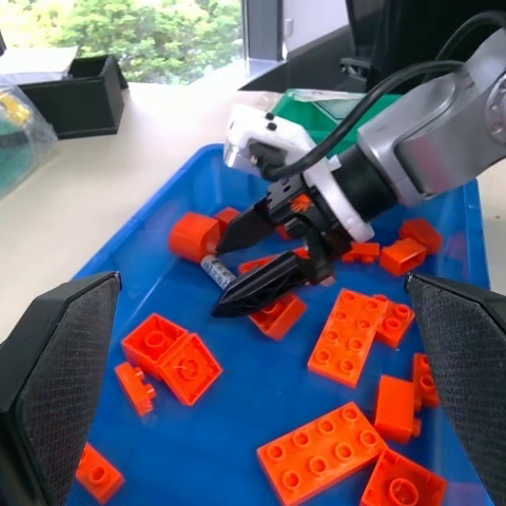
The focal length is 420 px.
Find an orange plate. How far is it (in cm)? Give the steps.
Position in the image: (306, 461)
Edge pixels: (271, 480), (371, 426)
Apparent size = √((371 - 271)² + (480 - 426)²) = 114 px
Actual size ≈ 5.7 cm
Depth = focal length × actual size / apparent size = 420 × 5.7 / 114 = 21.0 cm
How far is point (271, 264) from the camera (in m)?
0.258
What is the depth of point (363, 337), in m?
0.246
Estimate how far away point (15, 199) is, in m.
0.456
